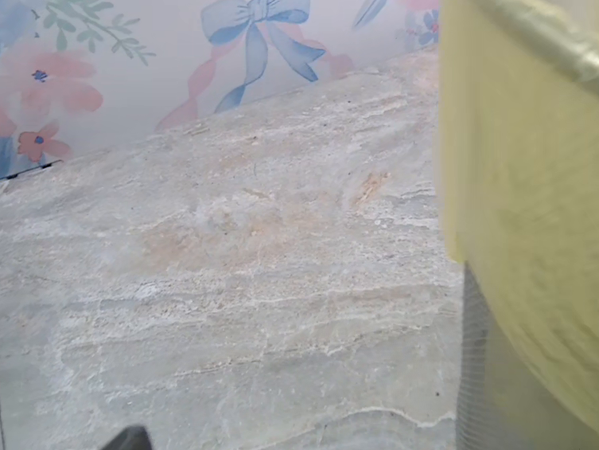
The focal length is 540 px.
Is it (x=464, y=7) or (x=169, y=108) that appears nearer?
(x=464, y=7)

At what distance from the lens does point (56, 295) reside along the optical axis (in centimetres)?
46.7

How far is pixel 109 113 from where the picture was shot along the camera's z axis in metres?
0.658

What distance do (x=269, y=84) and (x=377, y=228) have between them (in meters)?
0.326

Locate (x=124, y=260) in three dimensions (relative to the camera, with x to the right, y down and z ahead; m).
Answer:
(-0.133, 0.023, 0.483)

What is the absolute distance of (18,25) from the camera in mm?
569

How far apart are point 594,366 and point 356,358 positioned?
257 mm

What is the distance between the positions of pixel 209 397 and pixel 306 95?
0.365 m

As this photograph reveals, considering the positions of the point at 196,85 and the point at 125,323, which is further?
the point at 196,85

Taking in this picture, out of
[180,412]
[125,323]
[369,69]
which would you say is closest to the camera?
[180,412]

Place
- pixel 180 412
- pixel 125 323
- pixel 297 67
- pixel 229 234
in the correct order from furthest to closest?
pixel 297 67
pixel 229 234
pixel 125 323
pixel 180 412

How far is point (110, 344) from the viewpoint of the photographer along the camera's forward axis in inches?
16.82

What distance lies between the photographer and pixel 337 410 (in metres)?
0.364

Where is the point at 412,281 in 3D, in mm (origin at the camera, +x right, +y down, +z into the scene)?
(92, 41, 429)

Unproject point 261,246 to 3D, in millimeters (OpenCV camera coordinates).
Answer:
(-28, 14, 476)

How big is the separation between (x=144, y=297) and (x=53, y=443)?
0.105 meters

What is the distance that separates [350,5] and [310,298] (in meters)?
0.440

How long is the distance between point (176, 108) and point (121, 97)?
2.43 inches

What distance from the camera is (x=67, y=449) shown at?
37.8 cm

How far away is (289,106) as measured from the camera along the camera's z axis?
63.1cm

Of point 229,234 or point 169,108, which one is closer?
point 229,234

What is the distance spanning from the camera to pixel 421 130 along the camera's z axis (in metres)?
0.577

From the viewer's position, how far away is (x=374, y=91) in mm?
646
